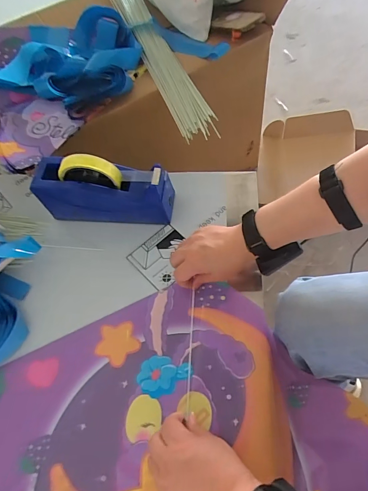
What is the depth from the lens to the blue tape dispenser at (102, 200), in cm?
53.0
